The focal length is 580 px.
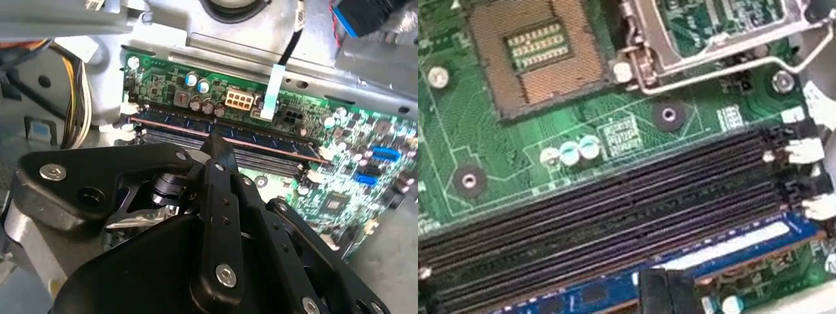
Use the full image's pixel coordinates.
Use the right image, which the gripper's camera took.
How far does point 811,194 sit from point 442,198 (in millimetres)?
130

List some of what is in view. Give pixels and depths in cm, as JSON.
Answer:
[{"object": "processor socket", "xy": [537, 47], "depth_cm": 20.3}, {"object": "motherboard", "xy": [521, 123], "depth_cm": 20.7}, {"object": "ram", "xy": [595, 289], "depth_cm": 19.6}]

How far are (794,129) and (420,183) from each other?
132 mm

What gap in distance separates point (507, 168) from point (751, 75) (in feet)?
0.303

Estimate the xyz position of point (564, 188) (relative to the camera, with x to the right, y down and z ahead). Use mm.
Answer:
(-22, 11, 209)

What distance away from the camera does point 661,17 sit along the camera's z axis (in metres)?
0.205

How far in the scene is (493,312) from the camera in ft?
0.672

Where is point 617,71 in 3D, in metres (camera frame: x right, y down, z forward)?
(-0.003, -0.030, 0.206)

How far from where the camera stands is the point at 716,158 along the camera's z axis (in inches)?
8.20

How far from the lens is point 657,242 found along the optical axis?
0.690 ft

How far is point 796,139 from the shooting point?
198 millimetres

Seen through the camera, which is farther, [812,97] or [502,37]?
[812,97]

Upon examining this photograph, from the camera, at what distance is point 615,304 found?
0.187 metres

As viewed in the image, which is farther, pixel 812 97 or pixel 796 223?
pixel 812 97

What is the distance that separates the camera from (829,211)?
20.0 centimetres

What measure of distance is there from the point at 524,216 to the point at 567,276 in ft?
0.087

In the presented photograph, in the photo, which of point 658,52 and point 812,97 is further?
point 812,97

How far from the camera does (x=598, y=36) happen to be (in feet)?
0.670
